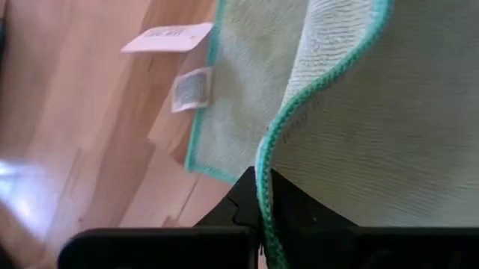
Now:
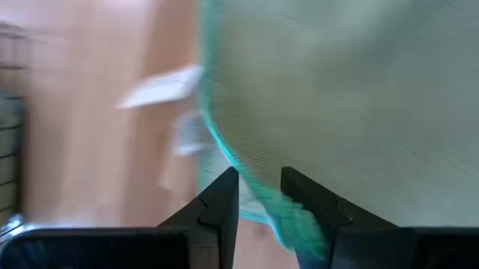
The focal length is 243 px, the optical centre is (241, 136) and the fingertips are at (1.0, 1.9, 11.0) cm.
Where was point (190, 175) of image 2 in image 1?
[181, 133]
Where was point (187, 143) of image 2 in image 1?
[184, 99]
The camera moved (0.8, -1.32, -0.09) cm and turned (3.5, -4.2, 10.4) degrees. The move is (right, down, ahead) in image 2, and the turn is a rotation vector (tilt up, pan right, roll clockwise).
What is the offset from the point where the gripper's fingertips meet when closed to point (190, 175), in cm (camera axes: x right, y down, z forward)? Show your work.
Match in image 1: (181, 133)
Lens distortion: small
Without the rotation = (181, 133) rotated by (-3.5, 4.2, -10.4) degrees = (201, 157)
Disparity in y = 157 − 175 = -18 px
Pixels from centre = 157 − 136 = 21 px
Depth = (focal length × move down − pixels from centre × move ahead) ÷ disparity = (243 × (-1.32) − 21 × (-0.09)) ÷ (-18) = (-320.76 − (-1.89)) ÷ (-18) = -318.87 ÷ (-18) = 17.7 cm
Right of the camera = (x − centre x) × depth ÷ focal length = (190 − 241) × 17.7 ÷ 243 = -3.7 cm
Down from the camera = (y − centre y) × depth ÷ focal length = (175 − 136) × 17.7 ÷ 243 = 2.8 cm
Offset = (right, down, depth) − fingertips = (-3.7, 2.8, 17.7) − (1.0, 1.9, 11.0) = (-4.7, 0.9, 6.7) cm
Between the fingers? no
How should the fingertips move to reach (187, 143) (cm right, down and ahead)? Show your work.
Match in image 1: (184, 99)
Lens distortion: small
Without the rotation = (184, 99) rotated by (-3.5, 4.2, -10.4) degrees = (198, 123)
Disparity in y = 123 − 143 = -20 px
Pixels from centre = 123 − 136 = -13 px
Depth = (focal length × move down − pixels from centre × move ahead) ÷ disparity = (243 × (-1.32) − (-13) × (-0.09)) ÷ (-20) = (-320.76 − 1.17) ÷ (-20) = -321.93 ÷ (-20) = 16.1 cm
Right of the camera = (x − centre x) × depth ÷ focal length = (187 − 241) × 16.1 ÷ 243 = -3.6 cm
Down from the camera = (y − centre y) × depth ÷ focal length = (143 − 136) × 16.1 ÷ 243 = 0.5 cm
Offset = (right, down, depth) − fingertips = (-3.6, 0.5, 16.1) − (1.0, 1.9, 11.0) = (-4.6, -1.4, 5.1) cm
Between the fingers? no
